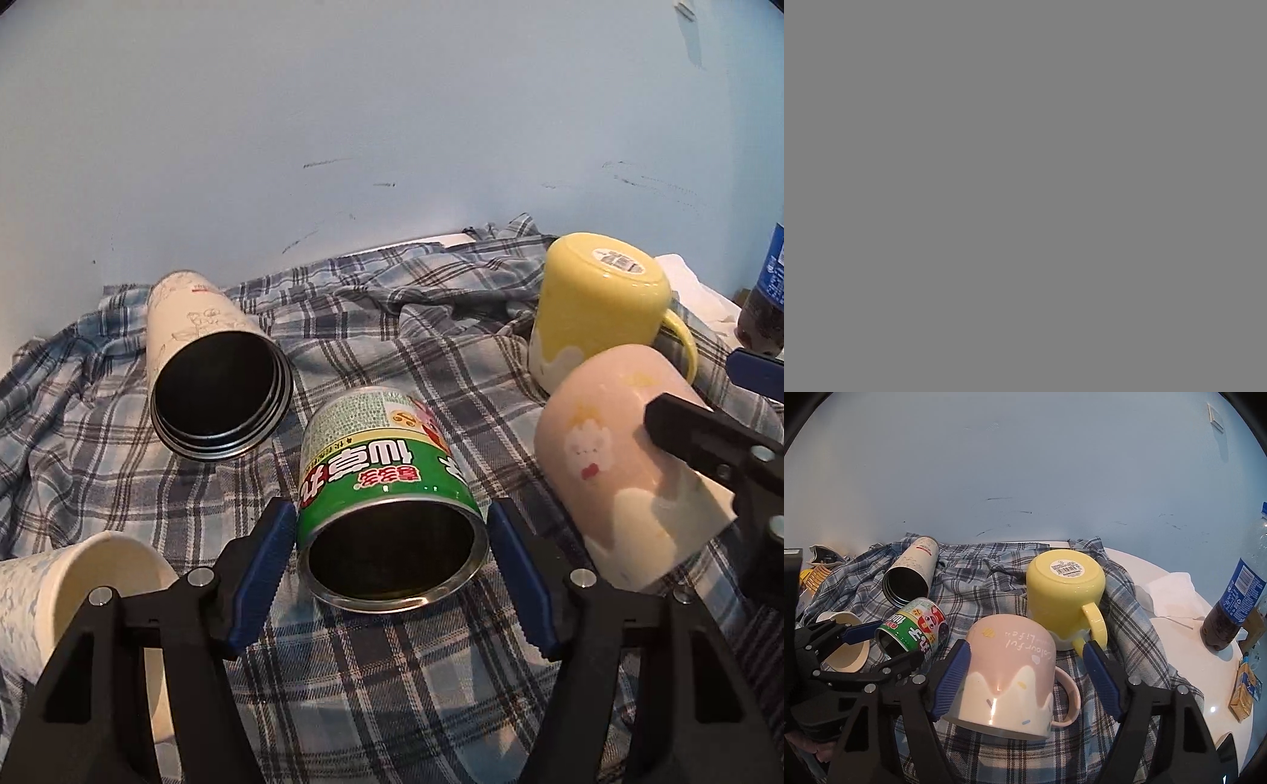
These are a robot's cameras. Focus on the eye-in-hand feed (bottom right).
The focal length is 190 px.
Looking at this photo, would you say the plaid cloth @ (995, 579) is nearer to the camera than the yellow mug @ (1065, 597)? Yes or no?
No
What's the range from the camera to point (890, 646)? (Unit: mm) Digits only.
160
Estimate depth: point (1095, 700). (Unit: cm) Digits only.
15
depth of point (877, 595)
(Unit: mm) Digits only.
299
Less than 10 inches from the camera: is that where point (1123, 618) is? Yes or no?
Yes
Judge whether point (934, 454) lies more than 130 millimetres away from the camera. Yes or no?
Yes
